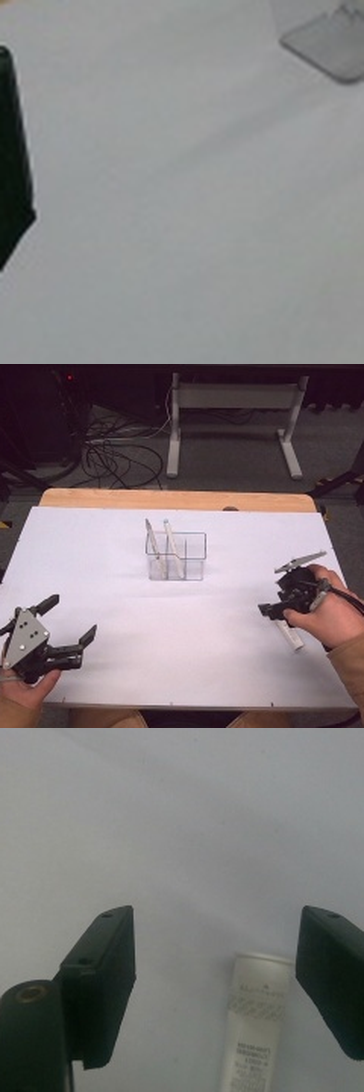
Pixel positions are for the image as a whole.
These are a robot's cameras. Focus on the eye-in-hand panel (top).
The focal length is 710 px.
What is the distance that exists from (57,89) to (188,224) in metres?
0.131

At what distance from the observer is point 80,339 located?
0.243m

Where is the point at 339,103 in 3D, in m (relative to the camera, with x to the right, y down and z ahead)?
(0.069, -0.034, 0.303)

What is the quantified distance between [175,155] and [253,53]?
80mm

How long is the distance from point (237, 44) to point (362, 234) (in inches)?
5.94

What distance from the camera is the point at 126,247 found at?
270 mm

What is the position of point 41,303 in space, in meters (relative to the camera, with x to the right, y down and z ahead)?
(-0.047, 0.041, 0.259)

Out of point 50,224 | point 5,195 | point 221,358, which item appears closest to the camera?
point 5,195

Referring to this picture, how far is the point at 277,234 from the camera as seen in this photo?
0.255 metres

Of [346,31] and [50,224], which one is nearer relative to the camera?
[50,224]

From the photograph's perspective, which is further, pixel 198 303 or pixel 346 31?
pixel 346 31

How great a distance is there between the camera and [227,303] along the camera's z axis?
237 millimetres

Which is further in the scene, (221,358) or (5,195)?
(221,358)

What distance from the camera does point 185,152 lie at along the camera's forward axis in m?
0.304

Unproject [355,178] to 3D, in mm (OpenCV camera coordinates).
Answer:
(67, -1, 266)

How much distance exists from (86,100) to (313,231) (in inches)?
5.84

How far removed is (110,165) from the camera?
309 millimetres

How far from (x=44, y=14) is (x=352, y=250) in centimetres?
27.2

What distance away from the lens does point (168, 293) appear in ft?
0.811

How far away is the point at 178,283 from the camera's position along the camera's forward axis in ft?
0.818

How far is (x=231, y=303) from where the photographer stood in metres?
0.237

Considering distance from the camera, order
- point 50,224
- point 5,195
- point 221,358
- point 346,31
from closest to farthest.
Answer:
point 5,195 → point 221,358 → point 50,224 → point 346,31

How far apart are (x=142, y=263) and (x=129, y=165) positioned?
58 mm
